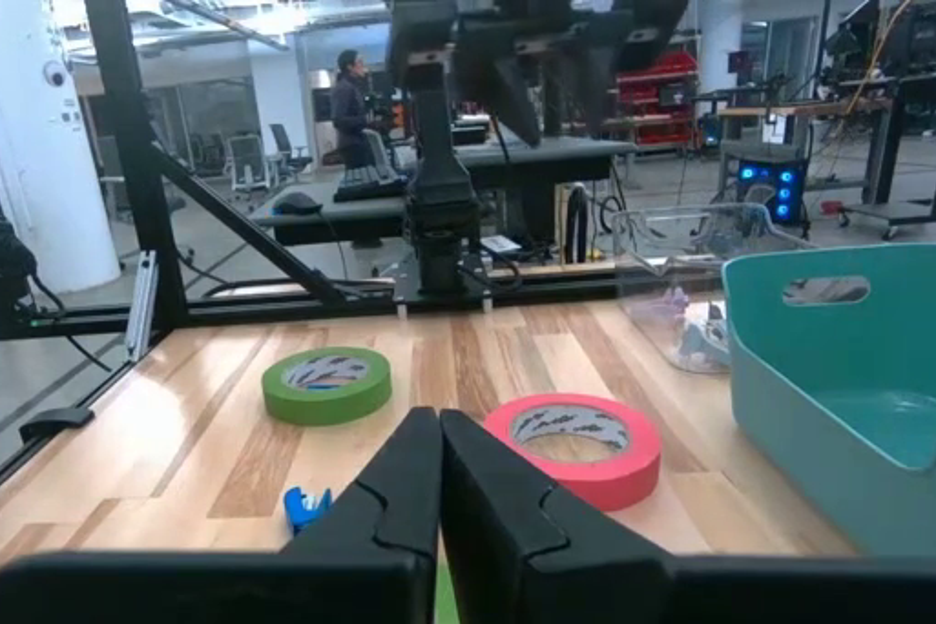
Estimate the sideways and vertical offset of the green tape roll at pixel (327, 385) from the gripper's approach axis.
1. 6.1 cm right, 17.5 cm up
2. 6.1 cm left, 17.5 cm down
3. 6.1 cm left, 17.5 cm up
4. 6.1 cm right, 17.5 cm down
2
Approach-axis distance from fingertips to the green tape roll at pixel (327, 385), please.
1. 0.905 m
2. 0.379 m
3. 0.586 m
2
